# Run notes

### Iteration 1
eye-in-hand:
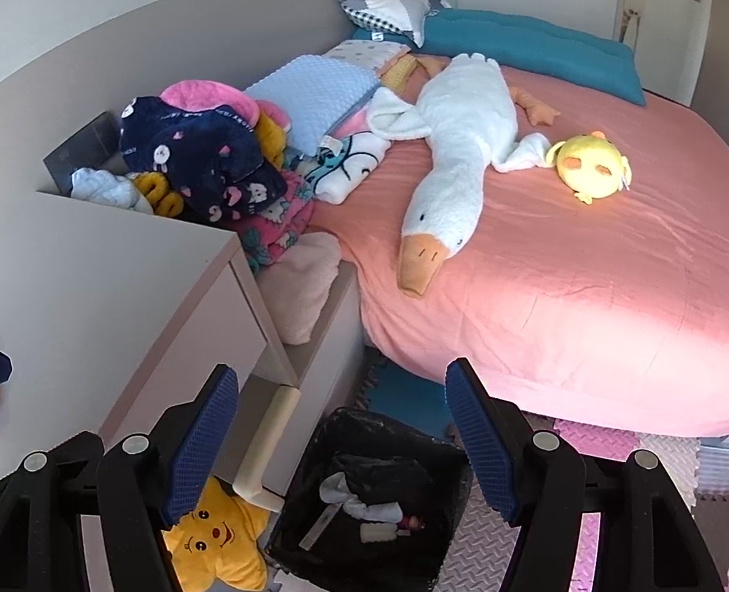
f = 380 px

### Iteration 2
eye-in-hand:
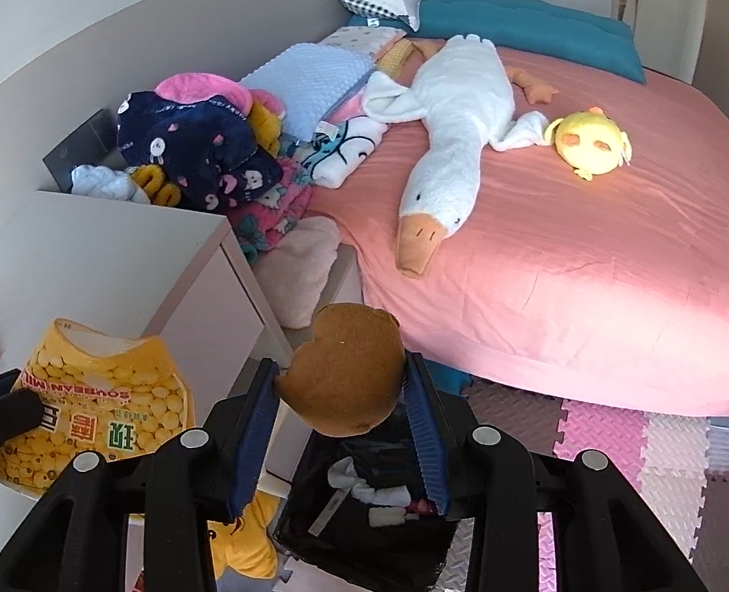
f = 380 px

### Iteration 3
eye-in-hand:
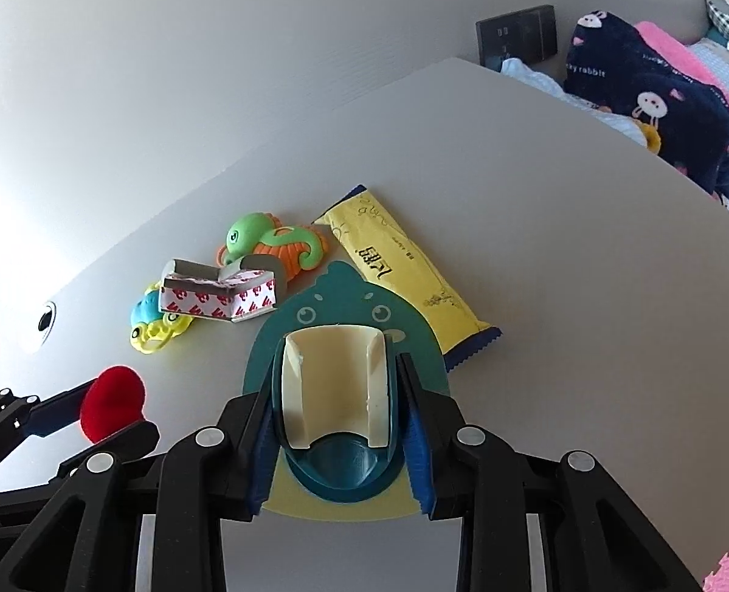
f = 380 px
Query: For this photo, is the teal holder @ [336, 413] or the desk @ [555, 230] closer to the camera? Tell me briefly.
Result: The teal holder, it seems.
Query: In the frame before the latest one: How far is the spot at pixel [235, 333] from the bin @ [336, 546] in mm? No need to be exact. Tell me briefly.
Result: Approximately 639 mm.
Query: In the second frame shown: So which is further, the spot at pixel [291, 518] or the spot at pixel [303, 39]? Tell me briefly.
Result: I'd go with the spot at pixel [303, 39].
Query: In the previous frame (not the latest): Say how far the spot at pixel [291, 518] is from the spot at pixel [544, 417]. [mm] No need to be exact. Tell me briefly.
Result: Roughly 683 mm.
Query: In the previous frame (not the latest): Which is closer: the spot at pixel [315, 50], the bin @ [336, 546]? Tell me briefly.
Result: Should be the bin @ [336, 546].
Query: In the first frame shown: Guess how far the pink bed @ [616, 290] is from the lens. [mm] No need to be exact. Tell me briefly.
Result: It's 620 mm away.
